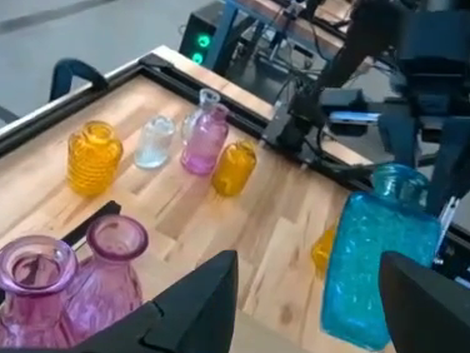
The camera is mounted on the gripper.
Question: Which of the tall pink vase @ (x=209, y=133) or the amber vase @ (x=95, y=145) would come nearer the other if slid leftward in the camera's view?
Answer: The tall pink vase.

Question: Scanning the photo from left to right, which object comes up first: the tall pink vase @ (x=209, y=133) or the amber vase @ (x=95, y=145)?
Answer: The amber vase.

